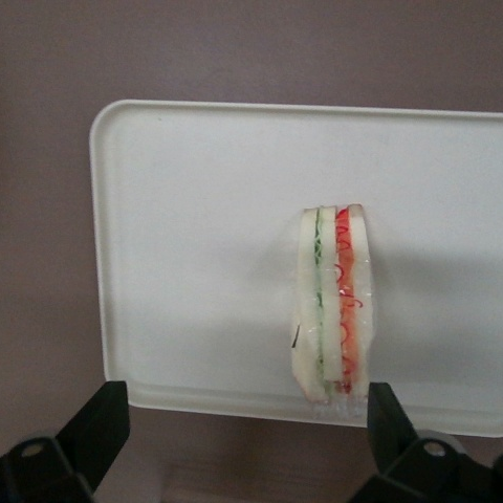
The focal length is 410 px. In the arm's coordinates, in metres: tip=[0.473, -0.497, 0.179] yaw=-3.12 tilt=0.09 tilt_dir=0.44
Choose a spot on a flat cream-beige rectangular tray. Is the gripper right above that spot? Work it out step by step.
Flat cream-beige rectangular tray: at (206, 189)
Spot straight below the gripper: (284, 276)
Offset right in the picture ≈ -0.061 m
Offset up in the picture ≈ 0.071 m
Picture right, in the arm's axes = (cos(yaw), sin(yaw)) = (cos(-3.12), sin(-3.12)) = (-1.000, -0.022)
Picture up, in the arm's axes = (-sin(yaw), cos(yaw)) = (0.022, -1.000)
Move = offset right × picture right + offset up × picture up = -0.061 × (-1.000, -0.022) + 0.071 × (0.022, -1.000) = (0.063, -0.070) m
Goal = tip + move = (0.473, -0.497) + (0.063, -0.070) = (0.536, -0.567) m
Length of the move = √(0.063² + (-0.070)²) = 0.094 m
Lined up (within 0.02 m)? 0.094 ≥ 0.02, so no
